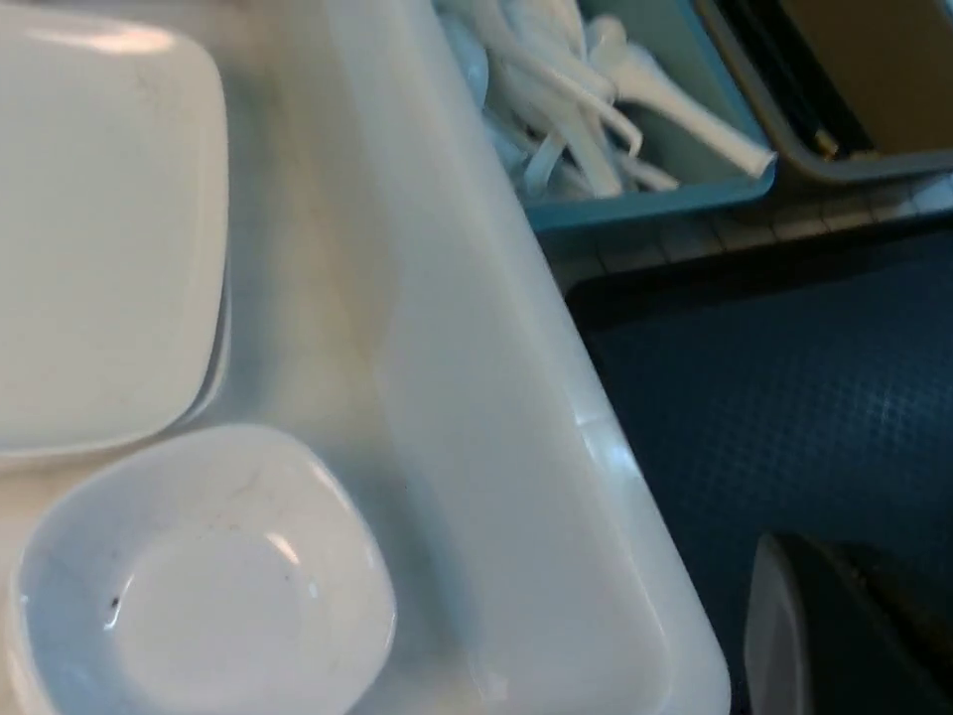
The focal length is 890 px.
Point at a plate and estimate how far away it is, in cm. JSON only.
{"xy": [201, 587], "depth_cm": 35.7}
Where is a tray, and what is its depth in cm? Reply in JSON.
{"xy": [863, 375], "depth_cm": 56.9}
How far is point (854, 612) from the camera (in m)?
0.09
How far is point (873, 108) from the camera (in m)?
0.71
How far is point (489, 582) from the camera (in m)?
0.40
